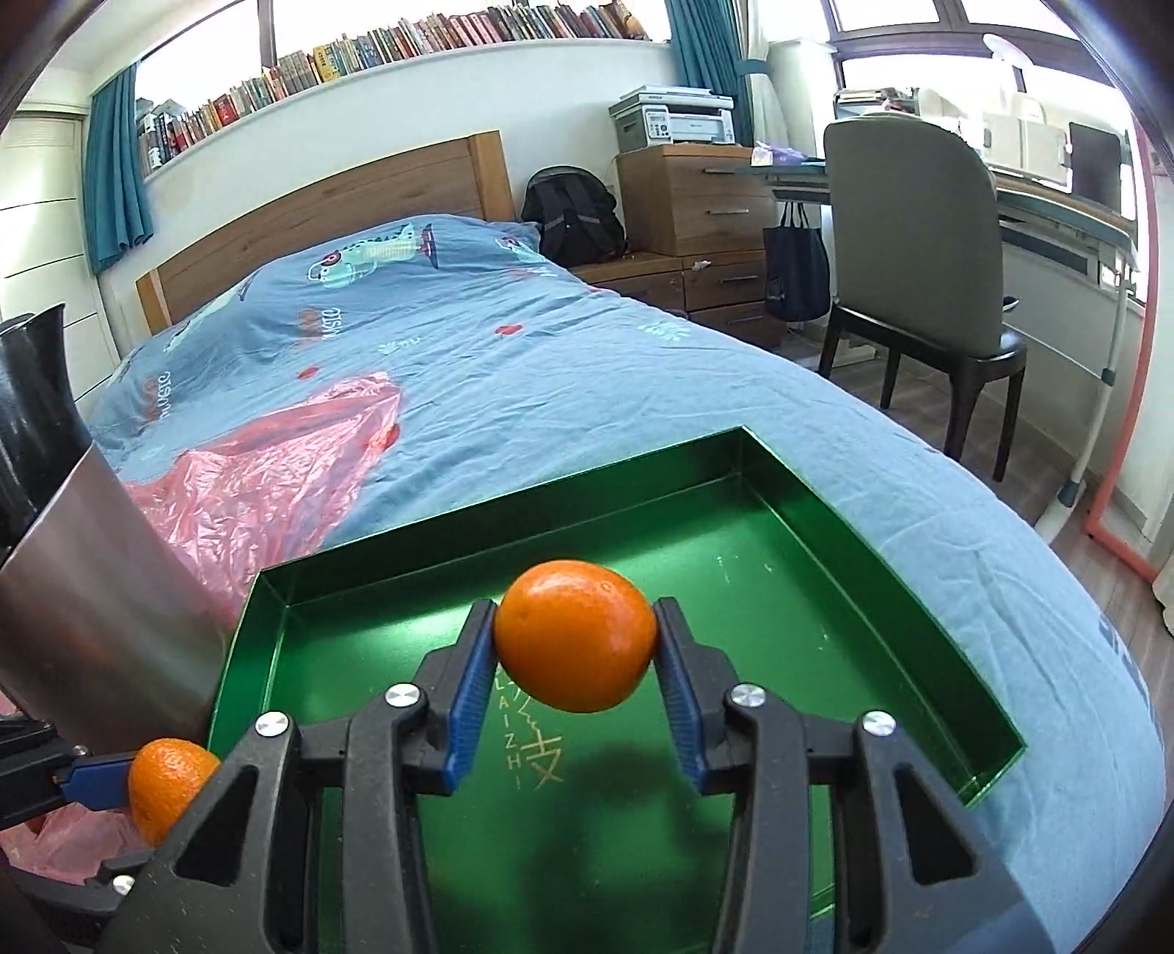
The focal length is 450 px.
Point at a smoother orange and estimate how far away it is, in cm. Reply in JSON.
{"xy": [572, 627], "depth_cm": 9.7}
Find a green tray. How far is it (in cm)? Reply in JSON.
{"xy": [577, 839], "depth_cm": 12.1}
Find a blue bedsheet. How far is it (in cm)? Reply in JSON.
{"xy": [532, 376], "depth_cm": 44.0}
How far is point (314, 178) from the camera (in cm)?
115.2
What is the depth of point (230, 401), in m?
0.671
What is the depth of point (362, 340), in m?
0.766
